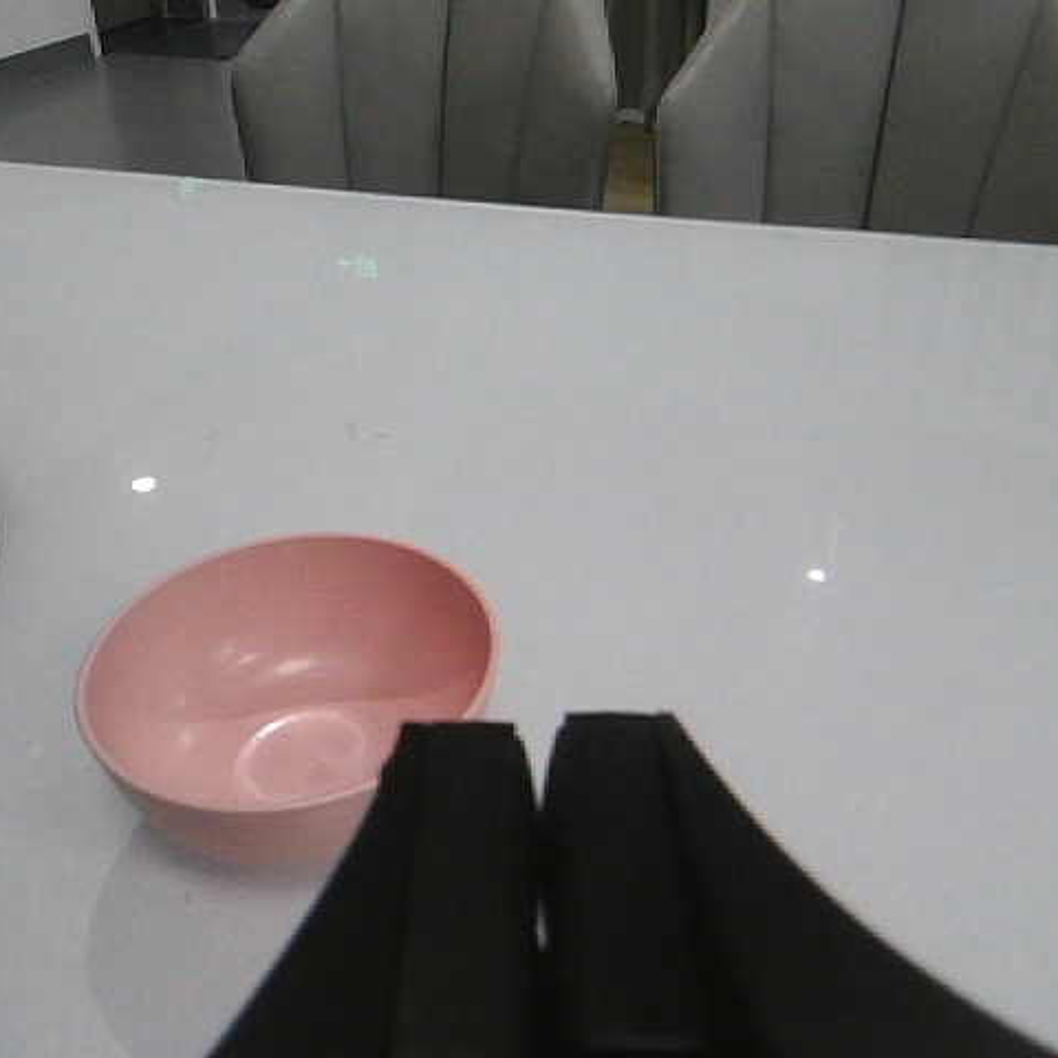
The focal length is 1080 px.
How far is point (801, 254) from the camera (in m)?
0.814
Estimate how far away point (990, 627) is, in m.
0.457
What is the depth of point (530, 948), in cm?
8.0
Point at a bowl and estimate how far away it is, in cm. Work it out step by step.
Position in the image: (243, 699)
Endpoints: (143, 813), (419, 550)
Apparent size = sqrt((419 - 143)**2 + (813 - 550)**2) = 381 px
Actual size ~ 13.4 cm
Distance = focal length * actual size / apparent size = 1080 * 13.4 / 381 = 38.0 cm
